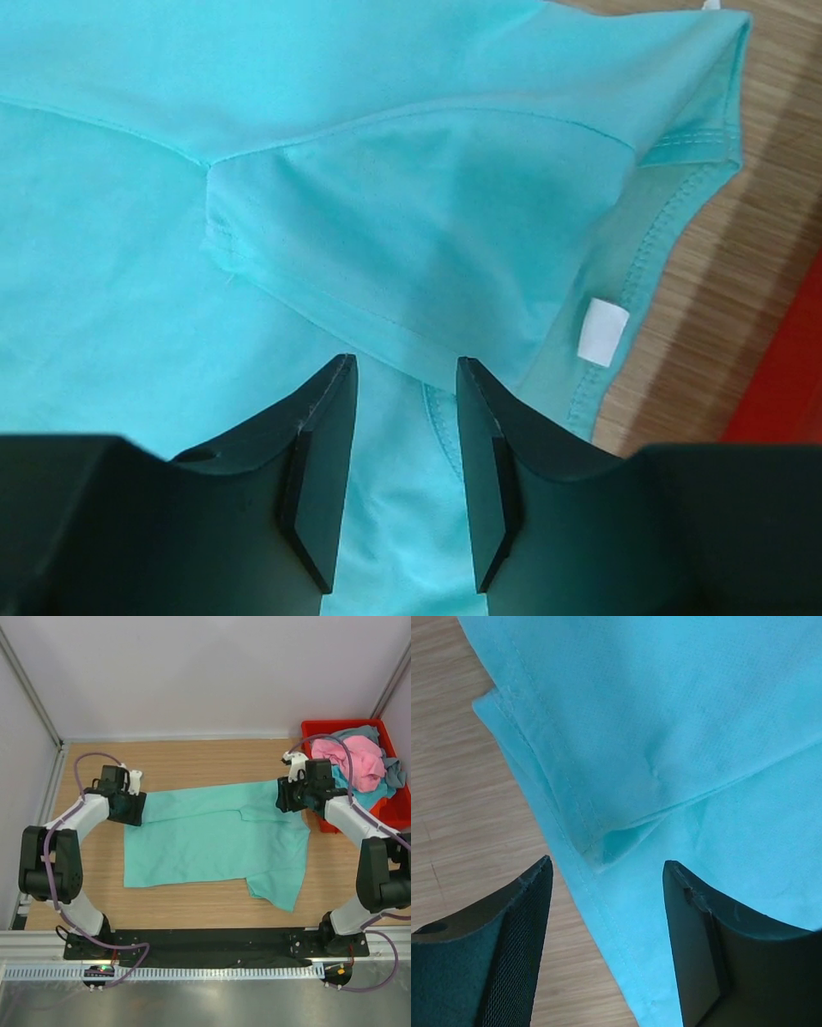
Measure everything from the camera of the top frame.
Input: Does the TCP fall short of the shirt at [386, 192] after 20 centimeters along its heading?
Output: No
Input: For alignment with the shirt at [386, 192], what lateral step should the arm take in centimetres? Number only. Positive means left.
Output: 1.0
